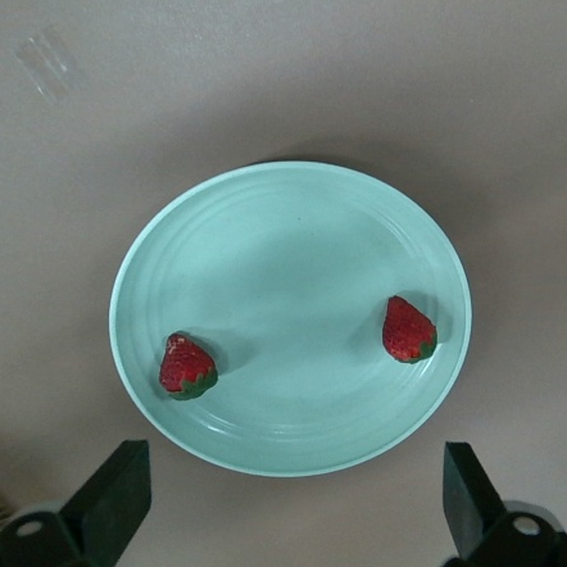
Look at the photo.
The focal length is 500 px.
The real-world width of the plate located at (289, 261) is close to 195 mm.
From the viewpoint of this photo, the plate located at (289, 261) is 280 mm away.
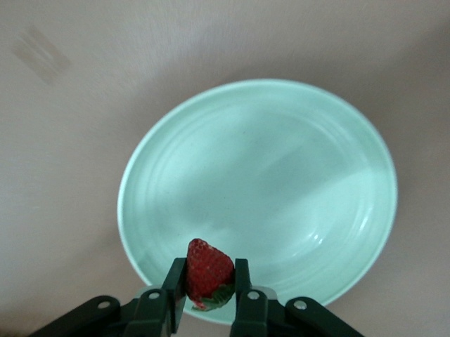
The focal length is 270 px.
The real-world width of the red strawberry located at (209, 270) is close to 26 mm.
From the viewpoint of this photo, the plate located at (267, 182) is 207 mm away.
